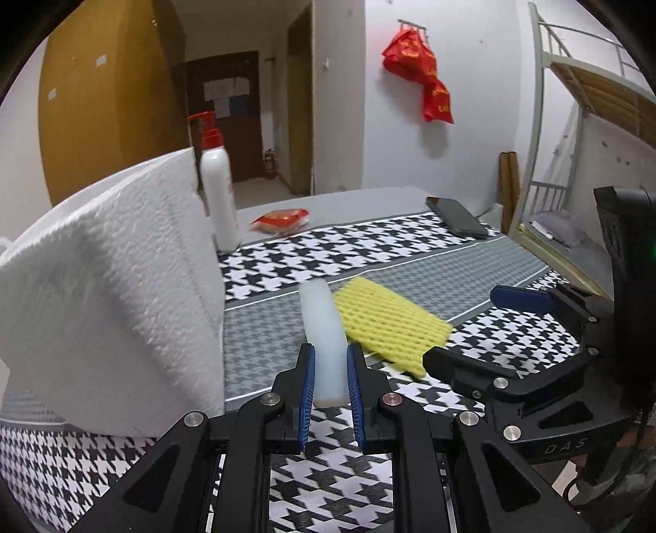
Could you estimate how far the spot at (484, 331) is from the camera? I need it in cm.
21.8

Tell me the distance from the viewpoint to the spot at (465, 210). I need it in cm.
44.1

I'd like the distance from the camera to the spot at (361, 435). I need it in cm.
6.6

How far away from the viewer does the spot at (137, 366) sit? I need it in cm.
8.7

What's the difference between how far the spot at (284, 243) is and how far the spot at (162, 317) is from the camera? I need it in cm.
25.5

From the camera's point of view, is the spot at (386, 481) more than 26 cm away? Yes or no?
no

